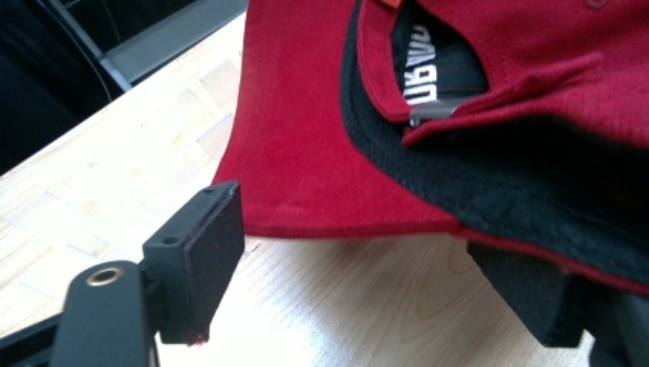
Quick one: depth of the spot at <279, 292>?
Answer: about 198 millimetres
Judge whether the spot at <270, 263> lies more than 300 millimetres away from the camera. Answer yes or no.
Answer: no
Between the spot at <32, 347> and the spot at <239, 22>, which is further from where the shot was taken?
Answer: the spot at <239, 22>
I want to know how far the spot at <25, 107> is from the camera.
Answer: about 1304 millimetres
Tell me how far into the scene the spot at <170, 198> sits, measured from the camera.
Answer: about 280 millimetres
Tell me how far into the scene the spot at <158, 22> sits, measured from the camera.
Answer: about 1705 millimetres
